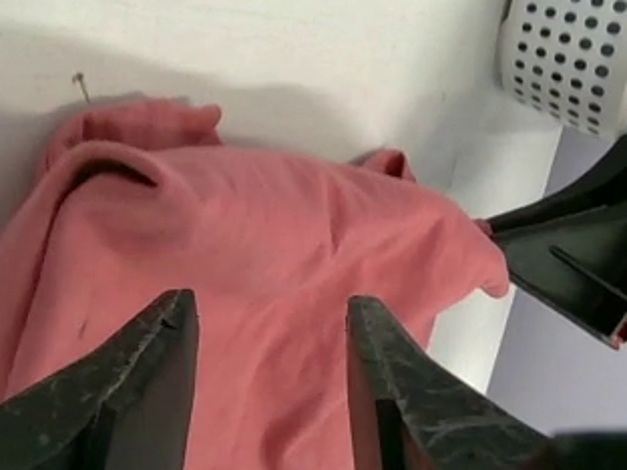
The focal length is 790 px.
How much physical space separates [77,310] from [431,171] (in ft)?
0.989

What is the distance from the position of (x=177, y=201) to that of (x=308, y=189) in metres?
0.055

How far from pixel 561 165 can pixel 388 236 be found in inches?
21.49

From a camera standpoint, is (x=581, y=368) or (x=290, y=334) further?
(x=581, y=368)

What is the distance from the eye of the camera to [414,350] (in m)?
0.112

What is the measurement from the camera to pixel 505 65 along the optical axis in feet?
1.546

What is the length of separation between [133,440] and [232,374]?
0.513 feet

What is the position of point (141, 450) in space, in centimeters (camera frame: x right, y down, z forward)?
(-2.3, 2.9, 10.5)

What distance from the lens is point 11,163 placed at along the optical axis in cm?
18.9

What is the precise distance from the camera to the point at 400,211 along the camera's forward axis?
262 mm

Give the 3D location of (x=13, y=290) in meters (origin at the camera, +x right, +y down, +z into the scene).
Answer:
(-0.065, 0.012, 0.168)

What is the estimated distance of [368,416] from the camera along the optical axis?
0.344ft

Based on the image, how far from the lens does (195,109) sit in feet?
0.759

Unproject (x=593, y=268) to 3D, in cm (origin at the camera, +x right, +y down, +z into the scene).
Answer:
(13.4, 1.6, 37.8)

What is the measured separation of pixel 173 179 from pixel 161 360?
0.213 feet

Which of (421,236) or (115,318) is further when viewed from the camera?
(421,236)

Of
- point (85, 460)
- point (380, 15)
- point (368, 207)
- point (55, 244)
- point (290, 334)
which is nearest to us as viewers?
point (85, 460)

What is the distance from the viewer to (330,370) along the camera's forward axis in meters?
0.293

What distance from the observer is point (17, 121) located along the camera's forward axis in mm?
187

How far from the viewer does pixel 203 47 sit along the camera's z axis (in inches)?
9.38

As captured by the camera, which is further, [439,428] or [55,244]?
[55,244]

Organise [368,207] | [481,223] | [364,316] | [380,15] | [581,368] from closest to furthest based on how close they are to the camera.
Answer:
[364,316] → [368,207] → [380,15] → [481,223] → [581,368]
